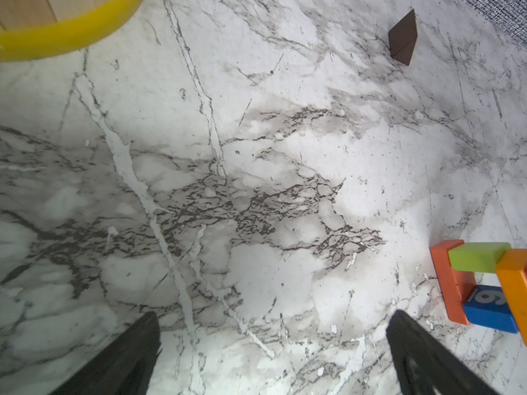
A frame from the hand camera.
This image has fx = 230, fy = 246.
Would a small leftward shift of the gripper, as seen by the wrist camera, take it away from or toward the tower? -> away from
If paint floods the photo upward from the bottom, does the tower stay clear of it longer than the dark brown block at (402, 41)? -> no
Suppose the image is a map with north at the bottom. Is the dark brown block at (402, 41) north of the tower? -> no
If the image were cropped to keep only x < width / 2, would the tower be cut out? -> yes
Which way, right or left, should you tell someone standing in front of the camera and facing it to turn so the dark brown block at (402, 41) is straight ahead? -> left
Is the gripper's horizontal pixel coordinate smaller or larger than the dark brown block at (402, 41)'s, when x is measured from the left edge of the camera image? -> smaller
